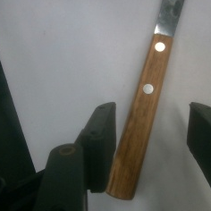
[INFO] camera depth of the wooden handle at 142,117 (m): 0.111
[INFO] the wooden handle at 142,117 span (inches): 3.9
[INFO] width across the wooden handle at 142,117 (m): 0.014
